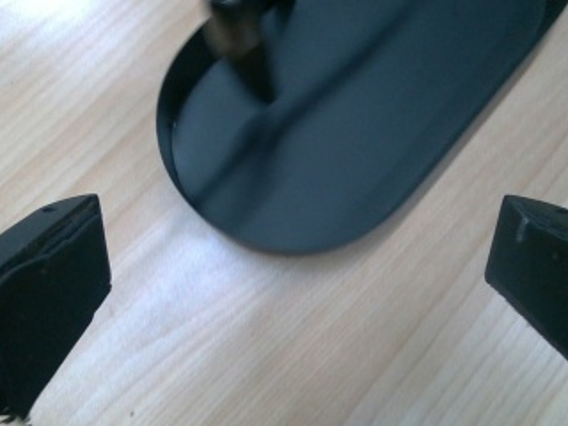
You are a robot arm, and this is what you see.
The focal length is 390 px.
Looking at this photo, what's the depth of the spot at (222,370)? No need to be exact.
21 cm
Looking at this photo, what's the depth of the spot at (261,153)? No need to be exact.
24 cm
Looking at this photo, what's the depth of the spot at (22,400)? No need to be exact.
6 cm
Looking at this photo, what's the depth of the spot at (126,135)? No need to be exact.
24 cm
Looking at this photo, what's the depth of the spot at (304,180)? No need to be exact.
23 cm
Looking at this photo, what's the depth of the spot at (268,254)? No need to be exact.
22 cm
